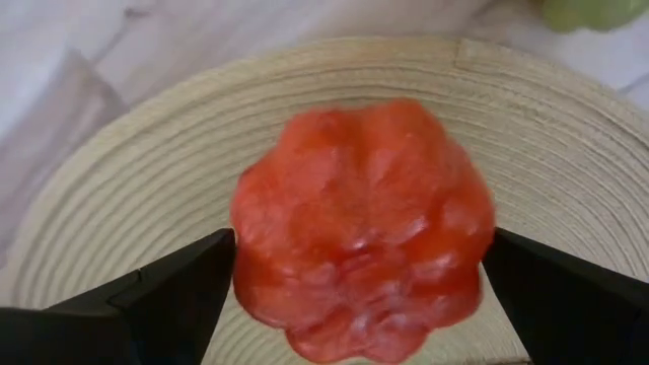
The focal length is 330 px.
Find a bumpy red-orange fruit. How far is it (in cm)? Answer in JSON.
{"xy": [362, 228], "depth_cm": 7.8}
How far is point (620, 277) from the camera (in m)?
0.070
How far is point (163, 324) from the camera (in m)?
0.068
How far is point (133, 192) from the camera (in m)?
0.129
